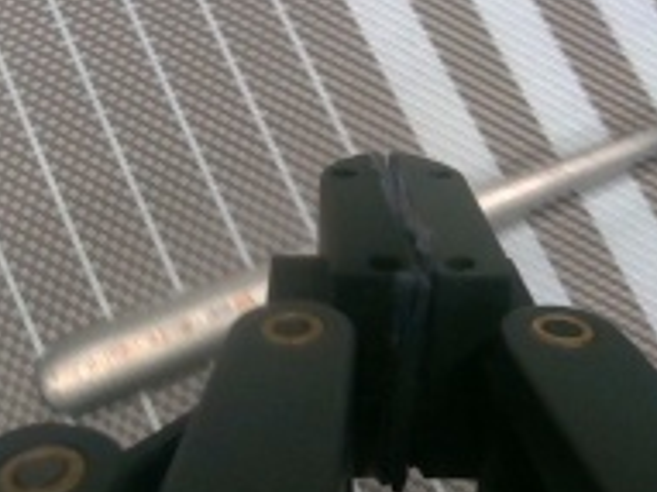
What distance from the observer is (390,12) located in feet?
0.470

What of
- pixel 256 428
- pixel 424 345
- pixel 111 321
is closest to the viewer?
pixel 256 428

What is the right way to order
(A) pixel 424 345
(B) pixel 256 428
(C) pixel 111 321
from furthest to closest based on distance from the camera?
(C) pixel 111 321
(A) pixel 424 345
(B) pixel 256 428

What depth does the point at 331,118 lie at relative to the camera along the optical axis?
0.137 metres

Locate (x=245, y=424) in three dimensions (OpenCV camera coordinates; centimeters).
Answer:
(-0.7, 1.6, 6.5)

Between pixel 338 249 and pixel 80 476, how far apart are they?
3.8 centimetres

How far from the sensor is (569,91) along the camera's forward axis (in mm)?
142

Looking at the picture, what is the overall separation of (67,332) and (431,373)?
6.8cm

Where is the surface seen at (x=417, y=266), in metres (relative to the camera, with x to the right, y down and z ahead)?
(0.010, 0.002, 0.085)

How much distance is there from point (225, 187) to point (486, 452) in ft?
0.227

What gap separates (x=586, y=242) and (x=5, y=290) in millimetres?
102

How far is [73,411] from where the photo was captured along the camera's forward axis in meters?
0.121

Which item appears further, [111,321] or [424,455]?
[111,321]

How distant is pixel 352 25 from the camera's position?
0.142 meters

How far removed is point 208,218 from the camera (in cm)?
13.1

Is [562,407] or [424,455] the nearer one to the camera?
[562,407]

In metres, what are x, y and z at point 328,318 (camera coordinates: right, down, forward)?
(0.000, 0.008, 0.081)

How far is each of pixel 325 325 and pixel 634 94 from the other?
93mm

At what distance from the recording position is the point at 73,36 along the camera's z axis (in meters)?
0.138

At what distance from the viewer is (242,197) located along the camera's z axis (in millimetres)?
133

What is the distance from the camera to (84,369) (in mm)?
122

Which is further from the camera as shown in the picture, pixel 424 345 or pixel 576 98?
pixel 576 98

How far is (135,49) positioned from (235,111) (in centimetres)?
2.2
